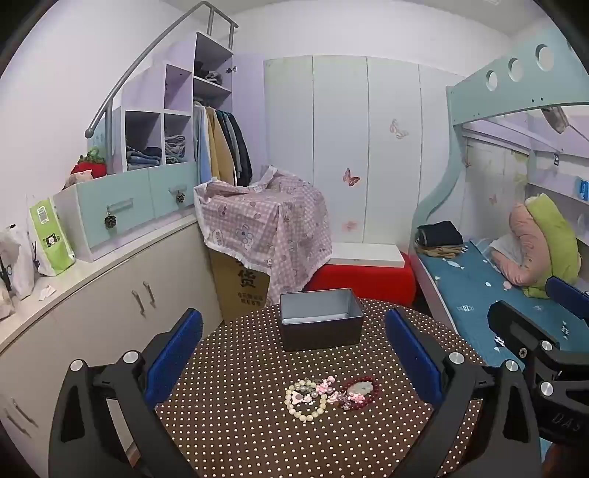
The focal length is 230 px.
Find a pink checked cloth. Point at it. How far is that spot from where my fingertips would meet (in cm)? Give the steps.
Where the fingertips would meet: pixel (294, 306), depth ~ 13.1 cm
Pink checked cloth: pixel (265, 224), depth ~ 97.6 cm
Ahead = object depth - fingertip depth = 97.6 - 13.1 = 84.5 cm
Right of the fingertips ~ -12.8 cm
Down from the fingertips ~ -12.9 cm
Total distance = sqrt(ahead**2 + right**2 + down**2) = sqrt(84.5**2 + (-12.8)**2 + (-12.9)**2) = 86.4 cm
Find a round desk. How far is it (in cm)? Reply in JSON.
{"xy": [258, 434], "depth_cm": 22.5}
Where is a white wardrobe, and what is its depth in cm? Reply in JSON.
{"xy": [342, 147], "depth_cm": 148.2}
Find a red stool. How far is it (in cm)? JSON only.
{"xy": [361, 283], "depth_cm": 145.4}
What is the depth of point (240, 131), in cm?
144.8
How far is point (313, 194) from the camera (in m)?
1.41
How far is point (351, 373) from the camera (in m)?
0.32
